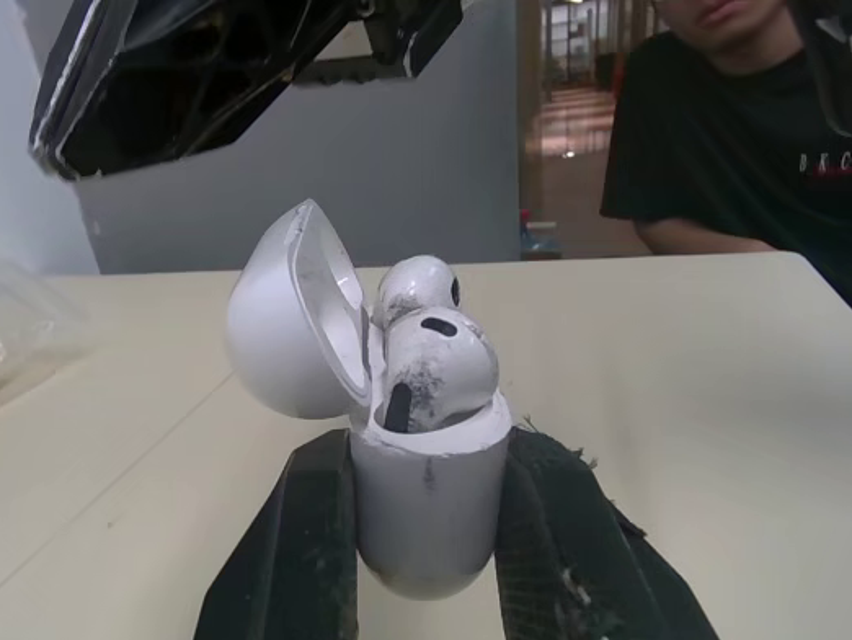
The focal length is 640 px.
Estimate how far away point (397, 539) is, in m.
0.080
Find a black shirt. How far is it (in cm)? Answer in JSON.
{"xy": [740, 155], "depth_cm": 83.3}
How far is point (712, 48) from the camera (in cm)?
78.9
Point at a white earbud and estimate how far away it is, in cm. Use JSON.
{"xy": [443, 366], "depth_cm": 7.6}
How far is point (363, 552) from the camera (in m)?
0.086
